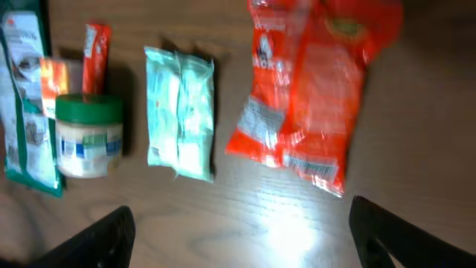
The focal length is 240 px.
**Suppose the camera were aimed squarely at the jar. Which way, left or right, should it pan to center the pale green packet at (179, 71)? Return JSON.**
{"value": "right"}

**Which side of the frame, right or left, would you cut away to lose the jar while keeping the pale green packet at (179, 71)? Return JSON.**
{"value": "left"}

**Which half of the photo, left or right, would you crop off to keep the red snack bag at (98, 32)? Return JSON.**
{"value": "right"}

